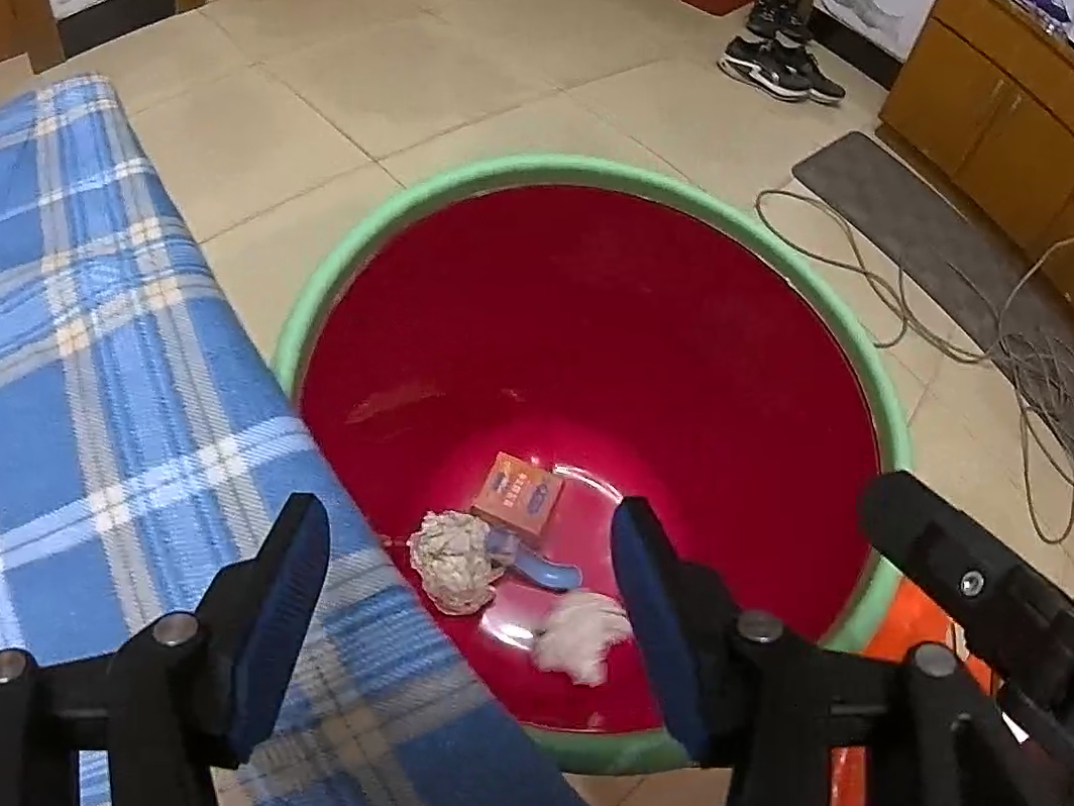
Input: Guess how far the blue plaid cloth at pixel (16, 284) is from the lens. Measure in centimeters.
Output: about 19.0 cm
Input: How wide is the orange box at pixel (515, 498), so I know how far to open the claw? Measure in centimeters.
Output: about 4.8 cm
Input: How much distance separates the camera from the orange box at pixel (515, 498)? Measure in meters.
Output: about 0.397 m
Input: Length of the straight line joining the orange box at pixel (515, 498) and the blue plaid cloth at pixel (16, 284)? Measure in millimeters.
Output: about 314 mm
